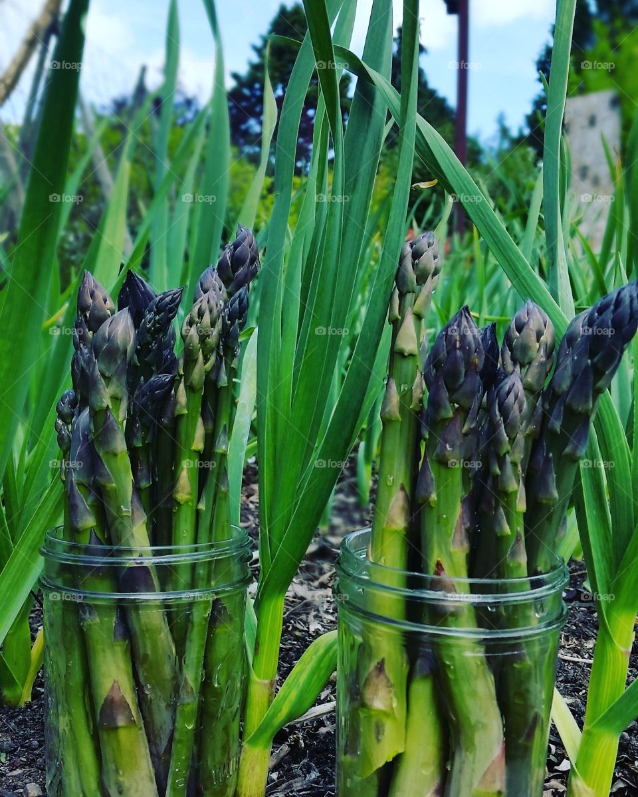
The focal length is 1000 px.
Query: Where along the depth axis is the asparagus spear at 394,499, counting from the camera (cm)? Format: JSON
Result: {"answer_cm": 35.6}
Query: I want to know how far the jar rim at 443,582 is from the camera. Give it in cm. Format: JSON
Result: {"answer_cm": 34.5}
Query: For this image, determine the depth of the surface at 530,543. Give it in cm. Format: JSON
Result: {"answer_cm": 35.6}
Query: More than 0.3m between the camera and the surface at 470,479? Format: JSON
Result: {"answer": true}
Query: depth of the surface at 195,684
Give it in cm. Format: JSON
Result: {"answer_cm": 37.3}
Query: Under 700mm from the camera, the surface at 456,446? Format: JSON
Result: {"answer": true}
